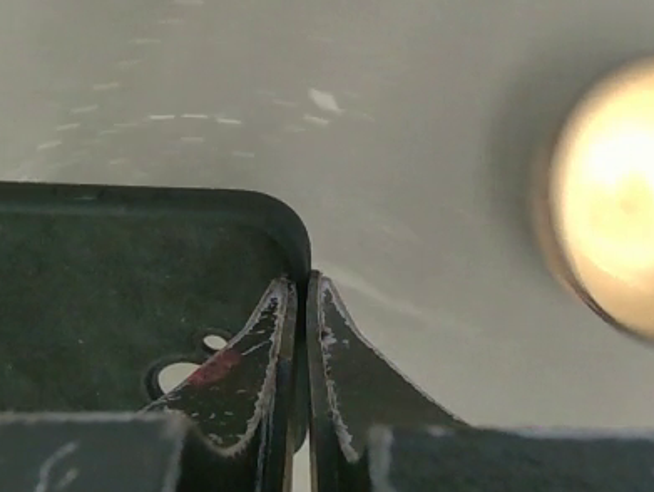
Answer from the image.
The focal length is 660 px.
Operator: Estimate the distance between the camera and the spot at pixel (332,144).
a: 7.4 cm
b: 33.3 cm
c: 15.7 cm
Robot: b: 33.3 cm
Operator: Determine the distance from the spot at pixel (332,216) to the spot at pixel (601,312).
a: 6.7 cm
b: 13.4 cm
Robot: b: 13.4 cm
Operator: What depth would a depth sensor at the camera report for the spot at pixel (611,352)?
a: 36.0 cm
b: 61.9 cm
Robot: a: 36.0 cm
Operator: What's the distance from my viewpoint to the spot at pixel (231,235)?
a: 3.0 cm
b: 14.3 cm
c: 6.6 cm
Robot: b: 14.3 cm
